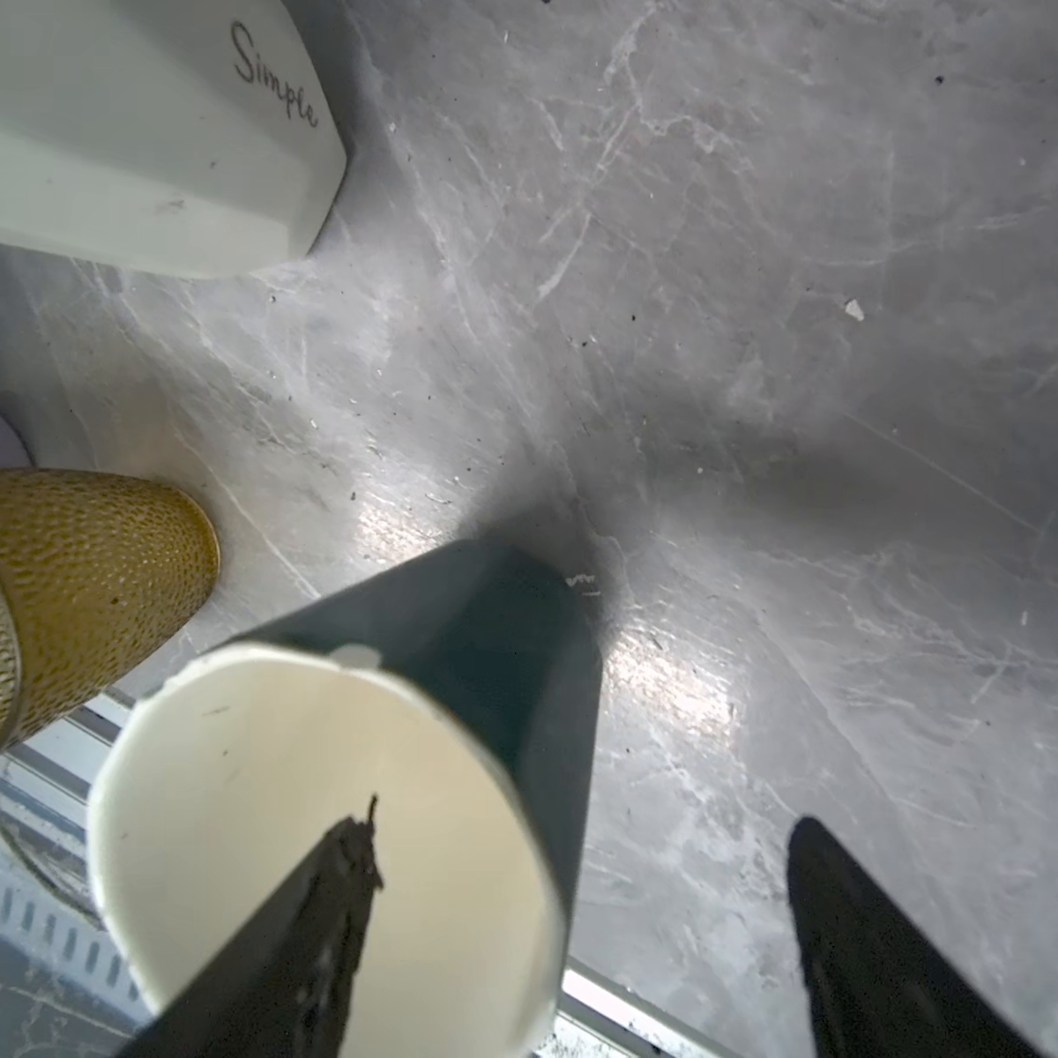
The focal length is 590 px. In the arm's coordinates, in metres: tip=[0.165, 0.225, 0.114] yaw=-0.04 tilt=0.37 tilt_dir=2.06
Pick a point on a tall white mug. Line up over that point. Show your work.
Tall white mug: at (100, 130)
Spot straight below the gripper: (564, 849)
Gap right in the picture ~ -0.084 m
Gap up in the picture ~ 0.110 m
Picture right, in the arm's axes = (cos(yaw), sin(yaw)) = (cos(-0.04), sin(-0.04)) = (0.999, -0.040)
Picture up, in the arm's axes = (-sin(yaw), cos(yaw)) = (0.040, 0.999)
Move = gap right * picture right + gap up * picture up = -0.084 * (0.999, -0.040) + 0.110 * (0.040, 0.999) = (-0.080, 0.113) m
Goal = tip + move = (0.165, 0.225) + (-0.080, 0.113) = (0.085, 0.338) m
Length of the move = sqrt((-0.080)**2 + 0.113**2) = 0.138 m
Lined up to begin with (within 0.02 m)? 0.138 >= 0.02, so no
